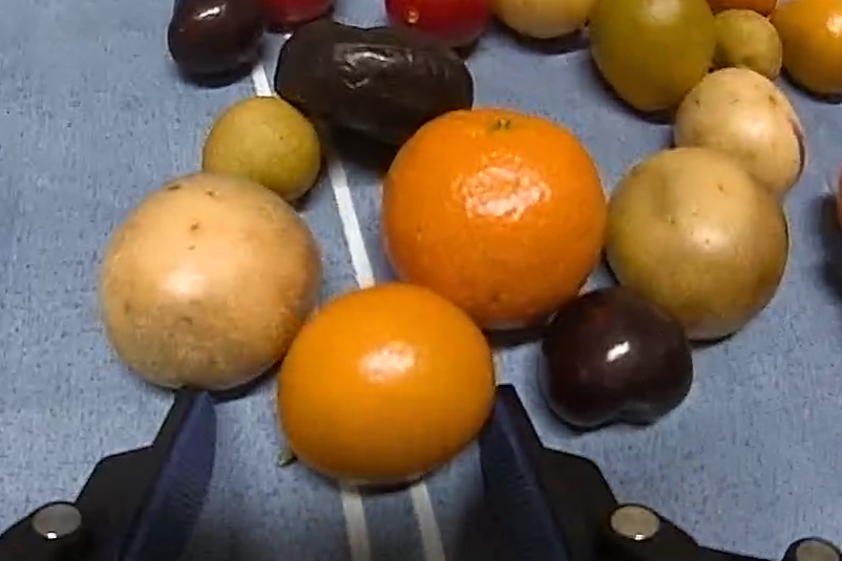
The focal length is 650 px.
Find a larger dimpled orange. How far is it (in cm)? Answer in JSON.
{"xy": [495, 216], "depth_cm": 11.2}
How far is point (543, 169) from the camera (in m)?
0.115
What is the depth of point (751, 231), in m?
0.119
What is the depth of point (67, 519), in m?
0.073
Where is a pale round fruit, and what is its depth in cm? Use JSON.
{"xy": [207, 282], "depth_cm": 11.1}
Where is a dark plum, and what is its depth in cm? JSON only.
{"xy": [617, 353], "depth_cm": 11.2}
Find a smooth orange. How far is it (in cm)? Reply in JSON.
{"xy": [386, 381], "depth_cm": 10.0}
